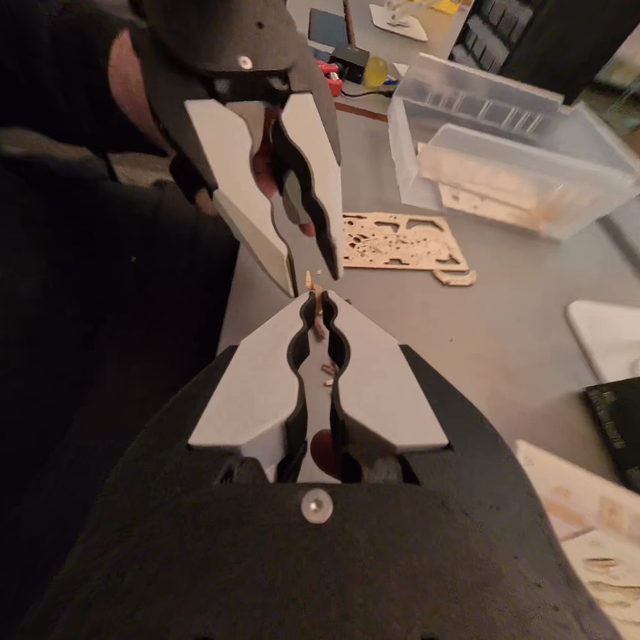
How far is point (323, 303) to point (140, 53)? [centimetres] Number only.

13.5

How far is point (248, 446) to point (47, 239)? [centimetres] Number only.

23.2

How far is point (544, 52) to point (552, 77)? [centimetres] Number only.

4.8

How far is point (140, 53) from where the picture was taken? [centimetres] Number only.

11.7

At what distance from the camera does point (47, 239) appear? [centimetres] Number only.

18.9

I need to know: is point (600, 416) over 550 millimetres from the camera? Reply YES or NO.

NO

